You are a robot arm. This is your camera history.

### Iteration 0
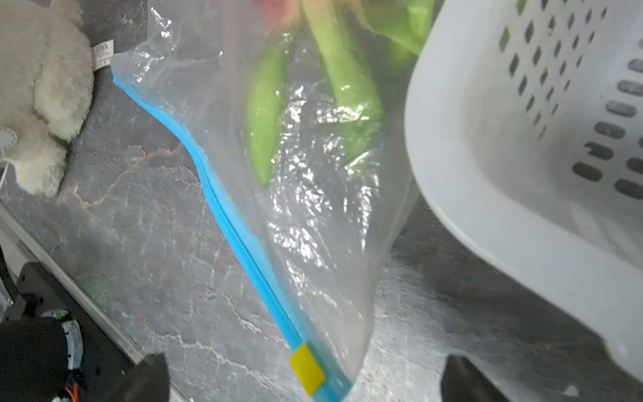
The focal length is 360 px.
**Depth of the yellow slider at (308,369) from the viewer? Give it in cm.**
Around 13.4 cm

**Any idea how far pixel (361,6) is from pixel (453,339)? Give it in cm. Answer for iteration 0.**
Around 15.2 cm


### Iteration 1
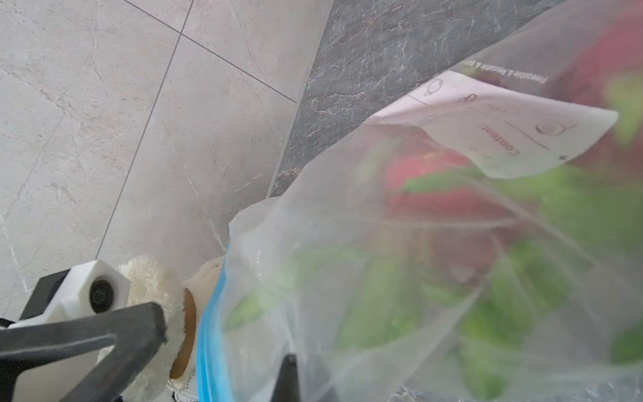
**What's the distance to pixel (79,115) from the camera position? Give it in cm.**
Around 43.5 cm

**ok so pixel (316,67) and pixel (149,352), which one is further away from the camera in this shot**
Pixel (316,67)

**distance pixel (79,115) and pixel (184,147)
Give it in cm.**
Around 13.5 cm

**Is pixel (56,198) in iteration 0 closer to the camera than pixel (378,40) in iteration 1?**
Yes

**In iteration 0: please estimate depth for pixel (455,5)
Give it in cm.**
Around 9.1 cm

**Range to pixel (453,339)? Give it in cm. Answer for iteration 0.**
Around 18.4 cm

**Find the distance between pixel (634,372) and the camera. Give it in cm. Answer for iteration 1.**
Around 21.0 cm

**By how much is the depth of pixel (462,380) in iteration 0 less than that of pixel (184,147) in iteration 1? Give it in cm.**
43.1 cm

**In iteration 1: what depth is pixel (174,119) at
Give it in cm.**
Around 50.2 cm

